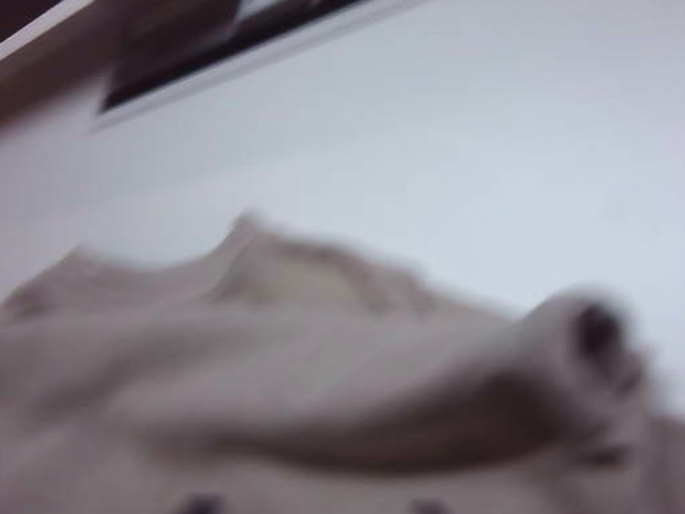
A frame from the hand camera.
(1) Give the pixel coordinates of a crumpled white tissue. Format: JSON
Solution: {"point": null}
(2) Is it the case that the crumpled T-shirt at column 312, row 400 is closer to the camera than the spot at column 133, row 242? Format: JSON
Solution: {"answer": true}
